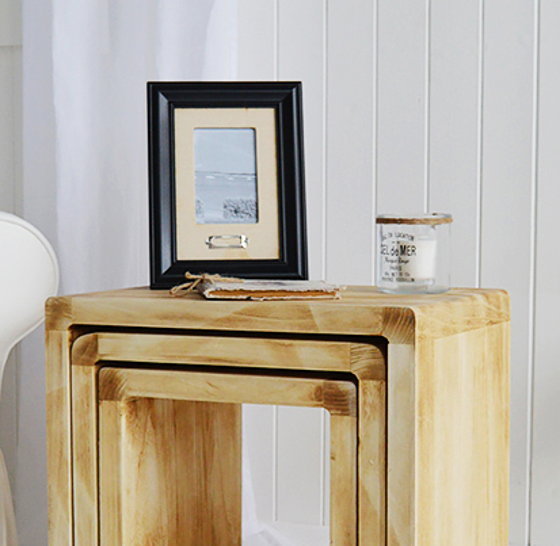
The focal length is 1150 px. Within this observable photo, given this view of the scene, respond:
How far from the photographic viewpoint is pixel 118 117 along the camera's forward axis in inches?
71.8

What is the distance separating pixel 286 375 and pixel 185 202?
1.09 ft

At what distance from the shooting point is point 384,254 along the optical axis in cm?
140

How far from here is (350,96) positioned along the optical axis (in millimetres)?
1807

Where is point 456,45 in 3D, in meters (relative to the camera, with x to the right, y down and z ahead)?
(0.26, -0.34, 1.74)

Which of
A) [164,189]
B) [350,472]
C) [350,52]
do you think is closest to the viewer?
[350,472]

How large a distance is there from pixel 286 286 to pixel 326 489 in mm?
617

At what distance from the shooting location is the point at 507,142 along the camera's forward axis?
1713 millimetres

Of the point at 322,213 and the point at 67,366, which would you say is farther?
the point at 322,213

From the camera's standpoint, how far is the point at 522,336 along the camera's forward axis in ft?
5.59

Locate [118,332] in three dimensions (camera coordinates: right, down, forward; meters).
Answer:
(-0.19, 0.07, 1.36)

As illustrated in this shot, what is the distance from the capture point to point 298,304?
4.14 ft

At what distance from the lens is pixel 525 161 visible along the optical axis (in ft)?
5.59

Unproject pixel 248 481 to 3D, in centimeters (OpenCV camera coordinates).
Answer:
(-5, 33, 180)

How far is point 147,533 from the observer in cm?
143

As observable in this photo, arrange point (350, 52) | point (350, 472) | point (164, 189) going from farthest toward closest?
1. point (350, 52)
2. point (164, 189)
3. point (350, 472)

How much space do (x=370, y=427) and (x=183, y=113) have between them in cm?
52

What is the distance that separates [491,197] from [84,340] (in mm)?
682

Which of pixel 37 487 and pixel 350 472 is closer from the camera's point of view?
pixel 350 472

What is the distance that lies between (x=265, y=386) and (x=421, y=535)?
23cm

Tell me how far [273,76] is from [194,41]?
0.51ft

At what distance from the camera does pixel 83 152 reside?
1832mm
